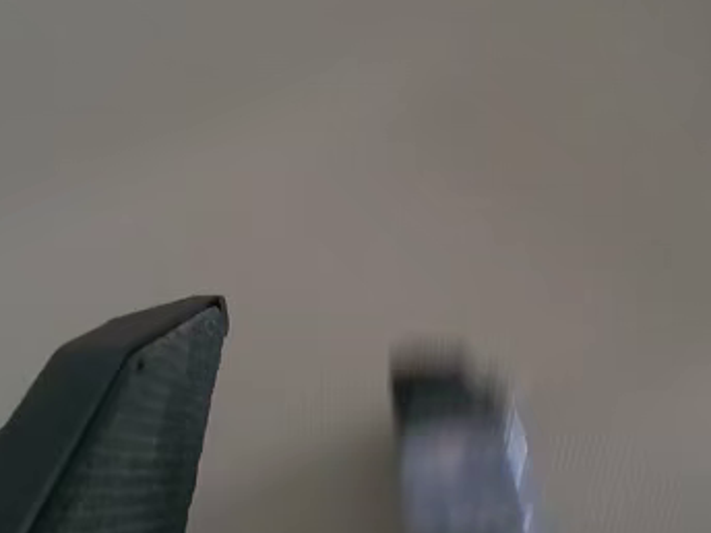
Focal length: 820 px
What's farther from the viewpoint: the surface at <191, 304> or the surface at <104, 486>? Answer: surface at <191, 304>
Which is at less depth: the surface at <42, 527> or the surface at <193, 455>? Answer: surface at <42, 527>
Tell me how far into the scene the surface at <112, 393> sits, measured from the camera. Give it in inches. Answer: 3
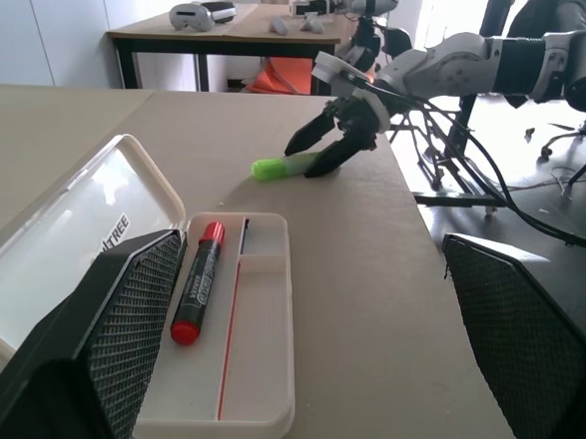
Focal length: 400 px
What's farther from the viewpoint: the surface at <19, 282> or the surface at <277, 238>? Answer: surface at <277, 238>
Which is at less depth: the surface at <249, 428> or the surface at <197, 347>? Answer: surface at <249, 428>
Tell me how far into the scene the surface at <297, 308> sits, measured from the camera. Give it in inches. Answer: 11
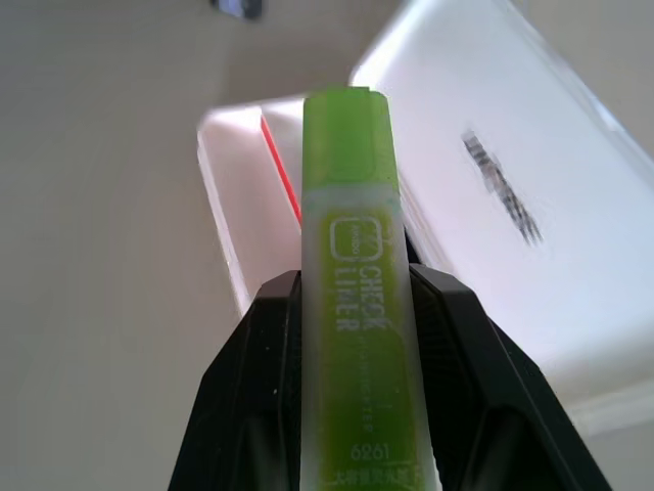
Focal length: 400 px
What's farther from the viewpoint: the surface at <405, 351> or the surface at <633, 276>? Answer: surface at <633, 276>
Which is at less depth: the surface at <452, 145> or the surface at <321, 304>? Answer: surface at <321, 304>
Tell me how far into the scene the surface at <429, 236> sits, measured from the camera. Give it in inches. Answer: 8
